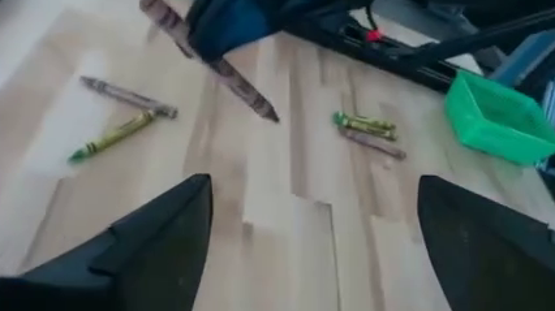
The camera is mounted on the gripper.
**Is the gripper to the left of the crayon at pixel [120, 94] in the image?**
nope

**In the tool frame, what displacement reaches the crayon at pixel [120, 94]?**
left 15.8 centimetres, down 5.5 centimetres, forward 27.9 centimetres

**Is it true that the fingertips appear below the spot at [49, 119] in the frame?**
yep

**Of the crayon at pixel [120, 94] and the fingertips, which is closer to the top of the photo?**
the crayon at pixel [120, 94]

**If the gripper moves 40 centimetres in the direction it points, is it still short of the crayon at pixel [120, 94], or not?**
nope

